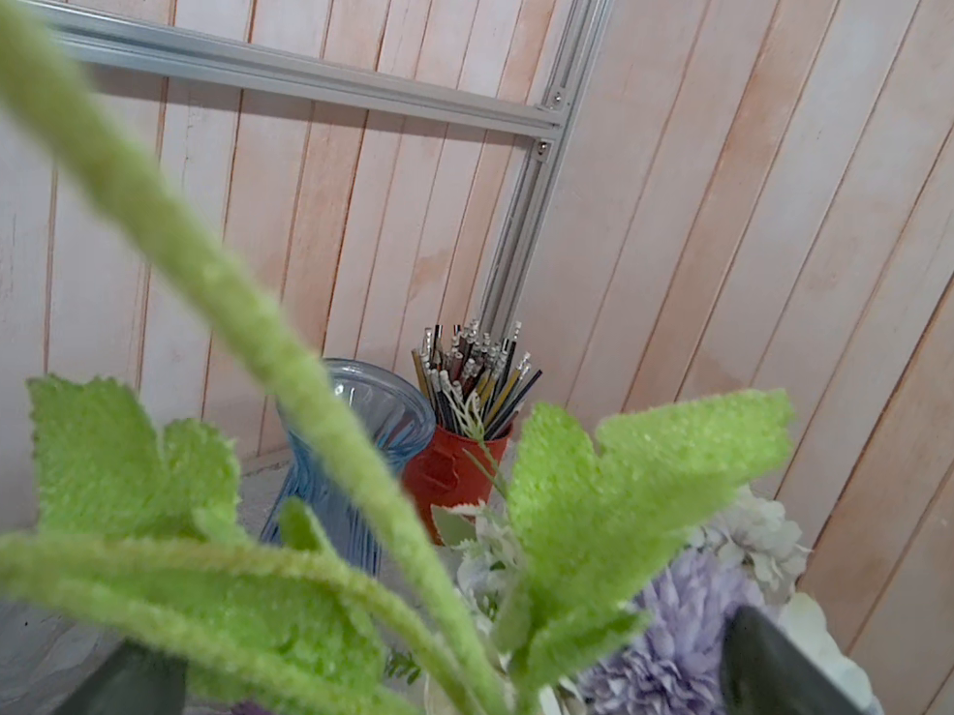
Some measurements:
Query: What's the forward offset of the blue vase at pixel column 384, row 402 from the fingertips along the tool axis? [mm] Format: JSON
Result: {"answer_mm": 293}
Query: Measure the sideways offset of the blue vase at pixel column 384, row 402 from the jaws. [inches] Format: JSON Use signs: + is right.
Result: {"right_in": -1.5}
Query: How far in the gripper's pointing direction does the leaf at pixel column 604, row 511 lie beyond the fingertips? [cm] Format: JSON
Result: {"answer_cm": 1.1}
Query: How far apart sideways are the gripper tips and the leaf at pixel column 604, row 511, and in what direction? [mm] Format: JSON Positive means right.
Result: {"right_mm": 25}
